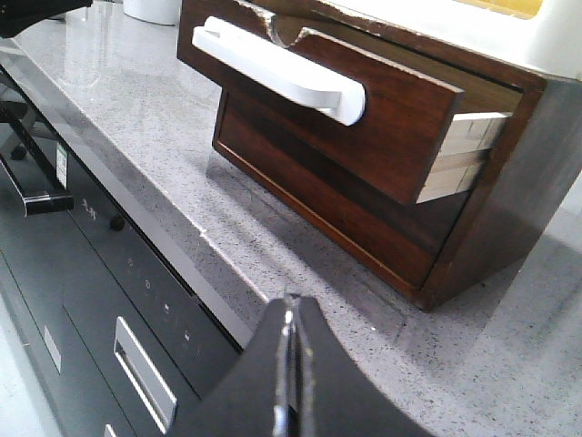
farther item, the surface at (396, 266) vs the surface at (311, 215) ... the surface at (311, 215)
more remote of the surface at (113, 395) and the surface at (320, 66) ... the surface at (113, 395)
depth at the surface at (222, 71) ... 42.0 cm
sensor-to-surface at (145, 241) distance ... 53.1 cm
